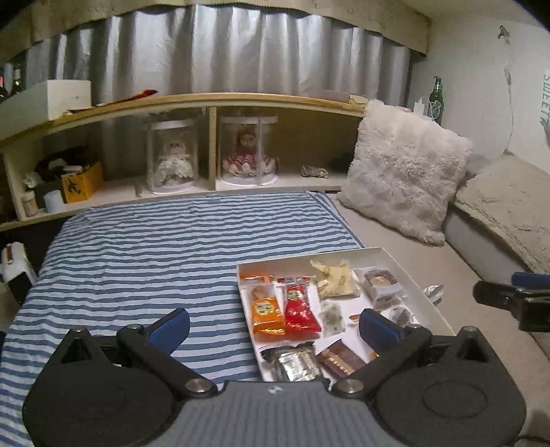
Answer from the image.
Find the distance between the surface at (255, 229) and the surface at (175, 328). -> 49.9 cm
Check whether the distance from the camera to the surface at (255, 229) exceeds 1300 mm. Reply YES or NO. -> NO
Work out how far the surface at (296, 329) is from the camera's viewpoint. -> 37.6 cm
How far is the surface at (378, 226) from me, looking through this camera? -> 72.3 cm
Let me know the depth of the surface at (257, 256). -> 53.9 cm
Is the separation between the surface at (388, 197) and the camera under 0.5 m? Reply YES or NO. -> NO
